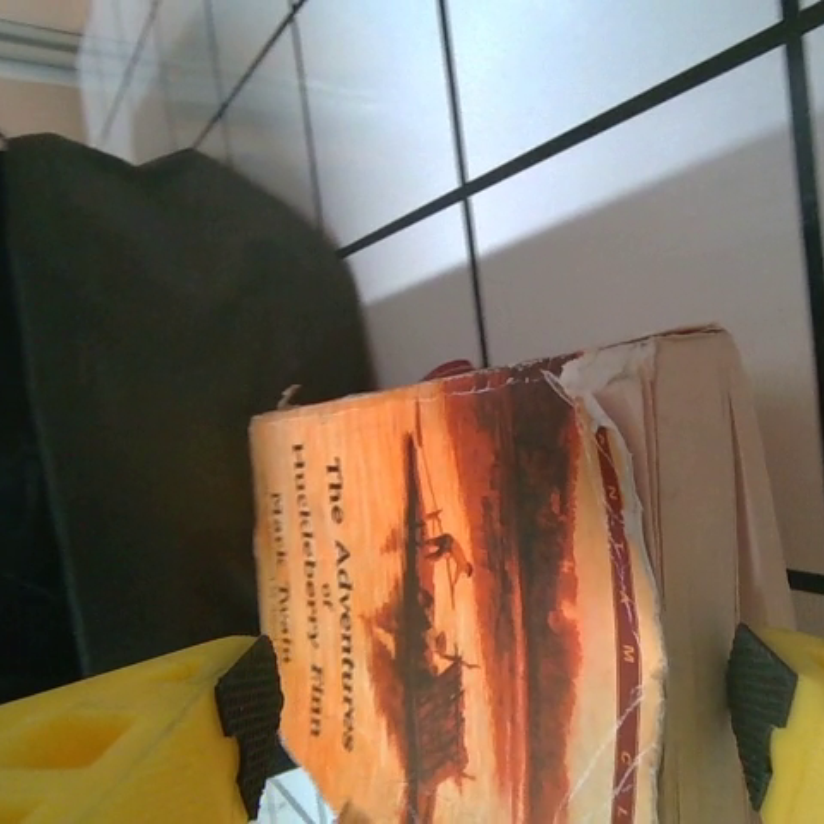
Where should a highlight box go to cover the backpack at x=163, y=393, left or right? left
Moving the backpack at x=163, y=393 away from the photo's centre by pushing: which side is the pusher on, left or right? right
